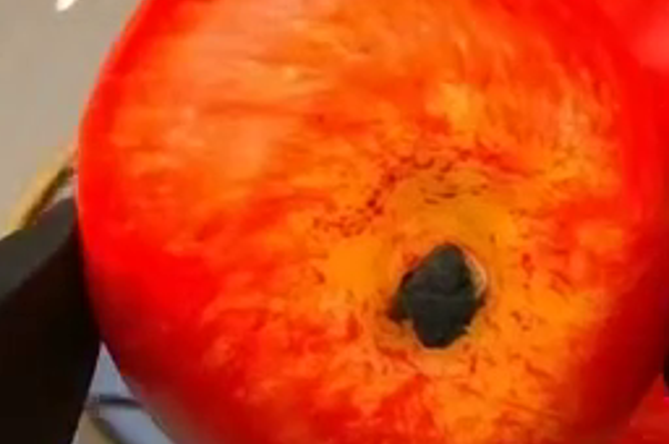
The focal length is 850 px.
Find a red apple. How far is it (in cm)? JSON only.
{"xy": [382, 212], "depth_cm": 8.2}
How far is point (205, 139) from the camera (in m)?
0.083
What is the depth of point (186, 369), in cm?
8.5
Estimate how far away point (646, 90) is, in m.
0.092
